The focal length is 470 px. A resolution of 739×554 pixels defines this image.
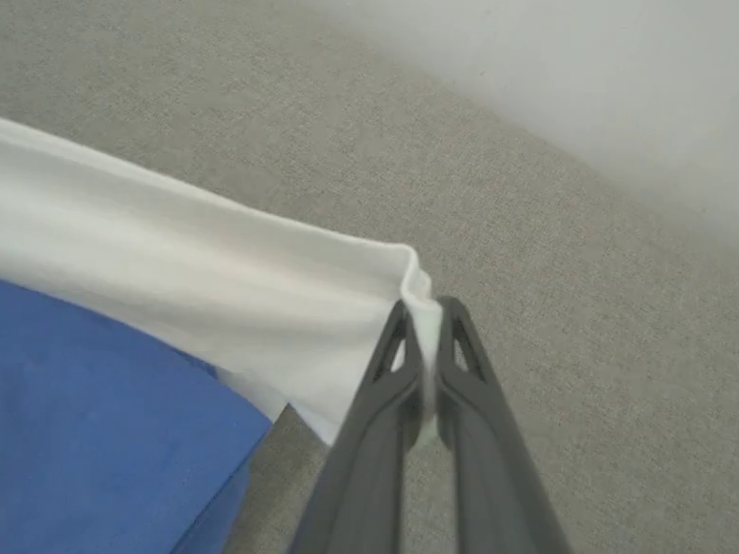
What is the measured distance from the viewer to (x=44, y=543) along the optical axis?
19.6 cm

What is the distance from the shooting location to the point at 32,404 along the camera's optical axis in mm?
215

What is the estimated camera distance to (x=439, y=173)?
0.328 meters

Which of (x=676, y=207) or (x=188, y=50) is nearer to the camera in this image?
(x=188, y=50)

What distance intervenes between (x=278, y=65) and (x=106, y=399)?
0.258 metres

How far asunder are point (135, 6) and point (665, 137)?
46.2 cm

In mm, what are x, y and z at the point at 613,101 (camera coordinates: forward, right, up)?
(405, 224, 162)

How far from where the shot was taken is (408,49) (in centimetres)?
48.9

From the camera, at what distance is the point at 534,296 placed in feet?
0.950

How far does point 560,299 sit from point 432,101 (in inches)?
7.37

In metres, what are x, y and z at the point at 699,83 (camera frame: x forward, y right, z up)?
(0.349, 0.271, 0.160)

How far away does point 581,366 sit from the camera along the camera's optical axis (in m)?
0.271

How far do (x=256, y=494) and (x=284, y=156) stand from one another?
19.6 centimetres

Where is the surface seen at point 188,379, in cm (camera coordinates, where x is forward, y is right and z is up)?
(21.8, -7.8, -4.4)

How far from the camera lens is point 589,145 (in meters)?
0.456

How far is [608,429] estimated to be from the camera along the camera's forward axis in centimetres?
25.6

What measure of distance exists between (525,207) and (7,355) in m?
0.299

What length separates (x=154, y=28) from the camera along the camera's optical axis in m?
0.359

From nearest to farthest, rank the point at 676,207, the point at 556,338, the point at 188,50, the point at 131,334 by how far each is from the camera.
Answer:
the point at 131,334
the point at 556,338
the point at 188,50
the point at 676,207

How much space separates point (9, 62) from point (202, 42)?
0.121 metres

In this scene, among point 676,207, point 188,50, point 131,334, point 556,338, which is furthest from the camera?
point 676,207

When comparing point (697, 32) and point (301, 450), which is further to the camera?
point (697, 32)
